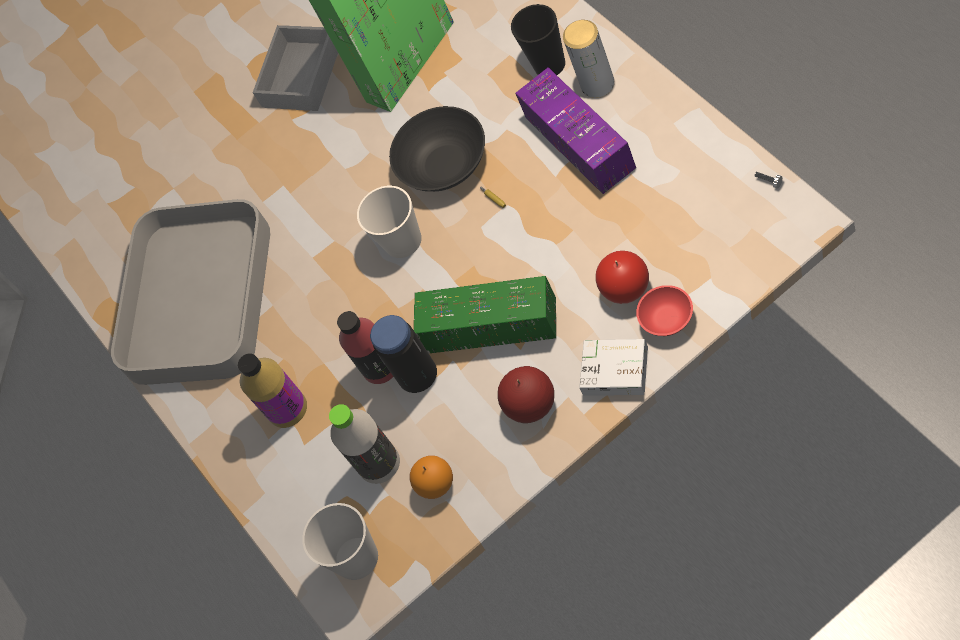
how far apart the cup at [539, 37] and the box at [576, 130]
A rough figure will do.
22 centimeters
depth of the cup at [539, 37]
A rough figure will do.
260 centimeters
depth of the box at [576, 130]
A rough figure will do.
246 centimeters
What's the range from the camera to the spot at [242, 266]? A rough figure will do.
259 centimeters
